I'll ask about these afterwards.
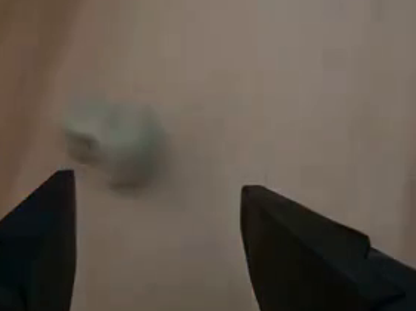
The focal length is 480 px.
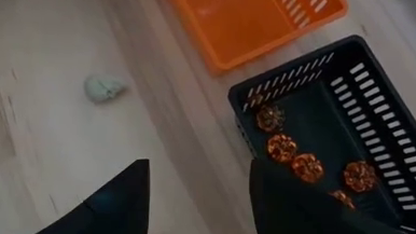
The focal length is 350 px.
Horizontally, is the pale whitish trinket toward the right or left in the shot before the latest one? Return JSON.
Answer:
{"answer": "left"}
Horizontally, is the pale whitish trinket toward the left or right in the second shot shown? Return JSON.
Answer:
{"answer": "left"}
